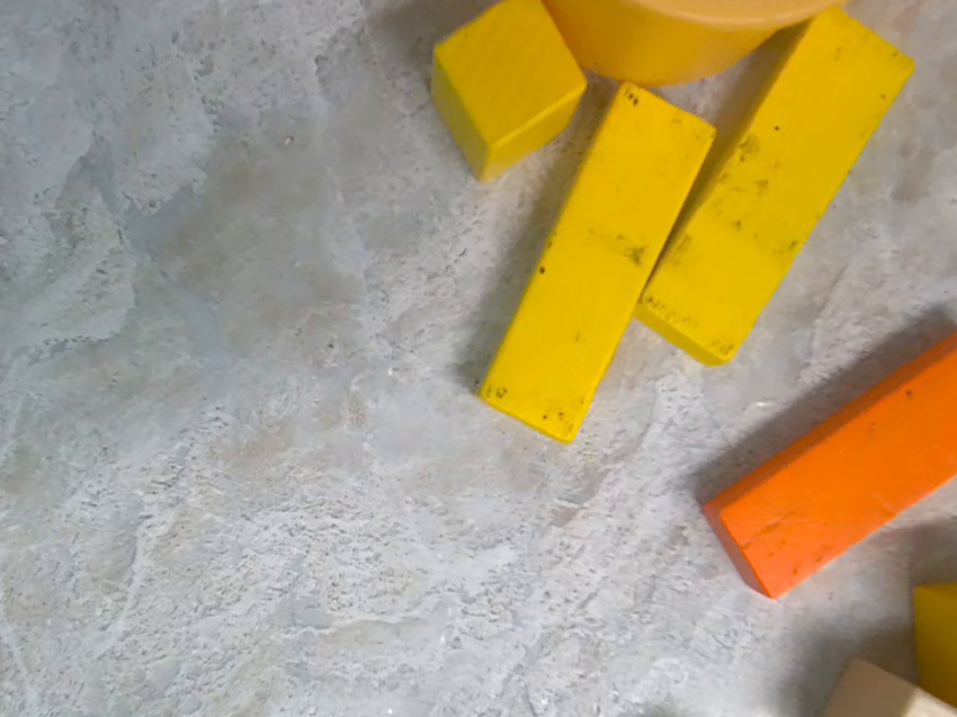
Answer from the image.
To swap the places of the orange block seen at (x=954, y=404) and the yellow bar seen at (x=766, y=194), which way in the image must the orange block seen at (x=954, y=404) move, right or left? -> left
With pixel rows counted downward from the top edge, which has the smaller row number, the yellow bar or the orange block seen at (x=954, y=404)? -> the yellow bar
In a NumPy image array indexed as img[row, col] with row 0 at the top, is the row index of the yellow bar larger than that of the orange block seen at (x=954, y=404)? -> no
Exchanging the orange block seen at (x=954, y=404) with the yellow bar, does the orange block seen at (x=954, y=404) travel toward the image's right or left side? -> left
